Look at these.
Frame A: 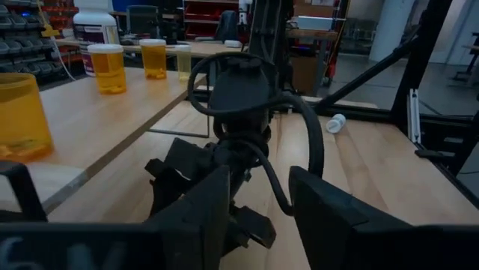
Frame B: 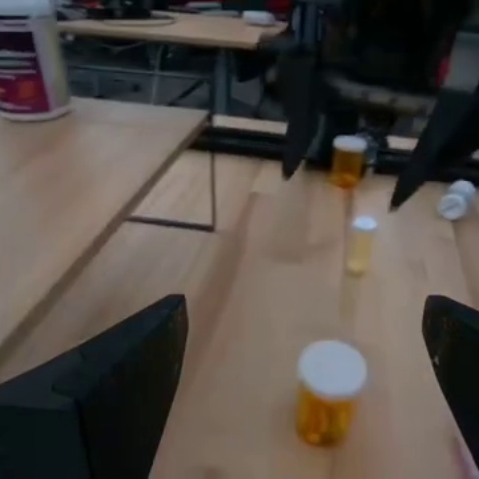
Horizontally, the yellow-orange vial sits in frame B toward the right.
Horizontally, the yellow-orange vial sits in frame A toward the left.
